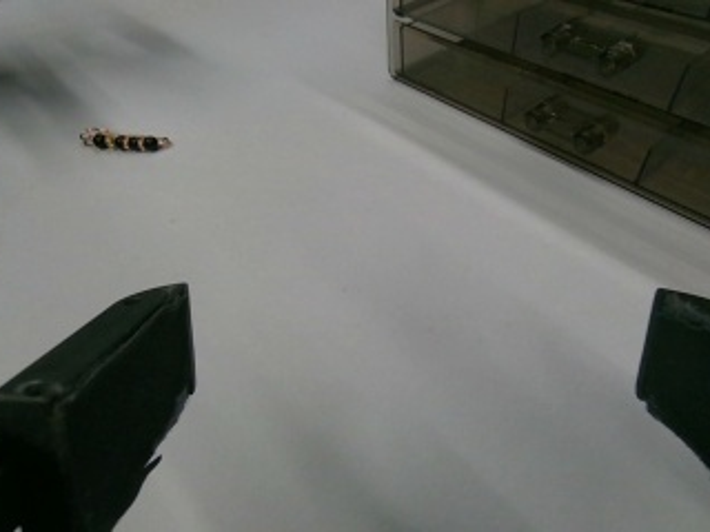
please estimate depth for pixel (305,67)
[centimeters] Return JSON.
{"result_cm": 30.9}
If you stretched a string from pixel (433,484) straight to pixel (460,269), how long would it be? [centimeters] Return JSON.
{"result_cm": 8.1}
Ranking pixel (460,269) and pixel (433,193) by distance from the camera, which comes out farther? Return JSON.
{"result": "pixel (433,193)"}
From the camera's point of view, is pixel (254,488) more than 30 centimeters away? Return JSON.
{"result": false}
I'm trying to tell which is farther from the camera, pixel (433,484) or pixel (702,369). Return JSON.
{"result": "pixel (433,484)"}
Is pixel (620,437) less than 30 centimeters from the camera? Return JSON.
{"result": true}
